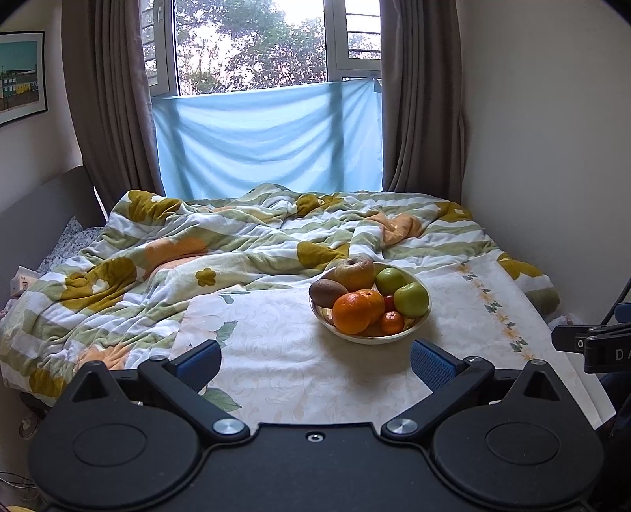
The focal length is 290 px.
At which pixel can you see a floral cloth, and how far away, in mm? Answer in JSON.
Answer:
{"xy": [276, 354], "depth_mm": 410}

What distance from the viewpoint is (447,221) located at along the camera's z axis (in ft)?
3.720

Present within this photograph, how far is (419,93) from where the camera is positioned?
3.903 ft

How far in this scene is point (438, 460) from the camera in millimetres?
48

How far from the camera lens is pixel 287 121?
4.670ft

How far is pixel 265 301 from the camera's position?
51.1cm

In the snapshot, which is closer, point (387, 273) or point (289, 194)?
point (387, 273)

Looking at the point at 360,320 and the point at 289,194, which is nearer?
the point at 360,320

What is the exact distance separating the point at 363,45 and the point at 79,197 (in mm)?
1731

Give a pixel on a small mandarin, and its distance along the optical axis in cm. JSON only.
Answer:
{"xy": [392, 321], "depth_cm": 41.2}

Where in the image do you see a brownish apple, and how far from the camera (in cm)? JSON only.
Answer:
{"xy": [355, 272], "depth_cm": 47.0}

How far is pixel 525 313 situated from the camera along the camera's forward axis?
428 mm

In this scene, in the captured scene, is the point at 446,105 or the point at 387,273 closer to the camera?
the point at 387,273

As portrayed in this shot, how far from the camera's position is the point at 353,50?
123.7 cm

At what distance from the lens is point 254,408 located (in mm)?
338

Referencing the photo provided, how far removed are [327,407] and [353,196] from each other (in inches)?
46.04

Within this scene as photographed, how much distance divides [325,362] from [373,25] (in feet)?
5.601

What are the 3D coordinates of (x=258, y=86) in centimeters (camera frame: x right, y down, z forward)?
(-30.7, -100.7, 131.6)

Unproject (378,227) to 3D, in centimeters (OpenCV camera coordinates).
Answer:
(21.7, -16.9, 100.3)

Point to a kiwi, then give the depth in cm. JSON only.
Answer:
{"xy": [327, 292], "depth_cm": 42.6}

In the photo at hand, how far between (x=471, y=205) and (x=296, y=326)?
1.285 m
